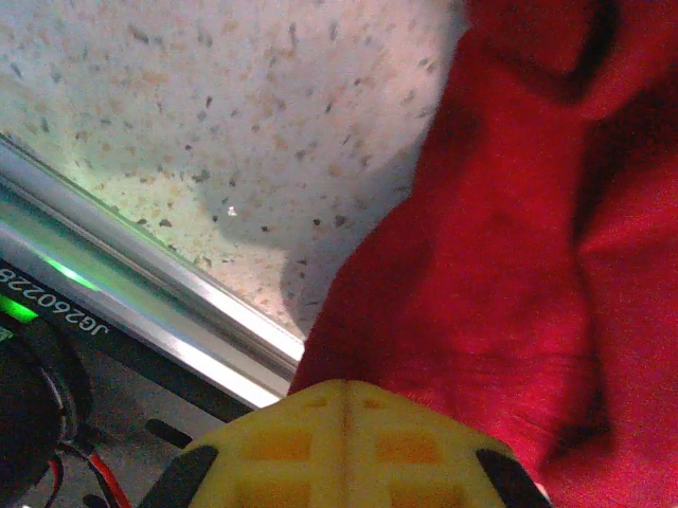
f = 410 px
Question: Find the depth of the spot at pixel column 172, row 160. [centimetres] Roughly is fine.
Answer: 11 cm

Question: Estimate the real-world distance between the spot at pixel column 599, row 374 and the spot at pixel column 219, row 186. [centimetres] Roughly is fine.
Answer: 12 cm

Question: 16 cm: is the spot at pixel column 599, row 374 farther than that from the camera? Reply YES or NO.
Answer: NO

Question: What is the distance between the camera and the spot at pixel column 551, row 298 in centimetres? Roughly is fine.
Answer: 12 cm

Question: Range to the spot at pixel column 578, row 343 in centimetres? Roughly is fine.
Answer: 12 cm

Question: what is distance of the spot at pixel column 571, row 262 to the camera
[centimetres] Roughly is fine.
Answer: 11 cm

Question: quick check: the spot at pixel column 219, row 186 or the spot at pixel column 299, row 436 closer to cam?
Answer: the spot at pixel column 299, row 436

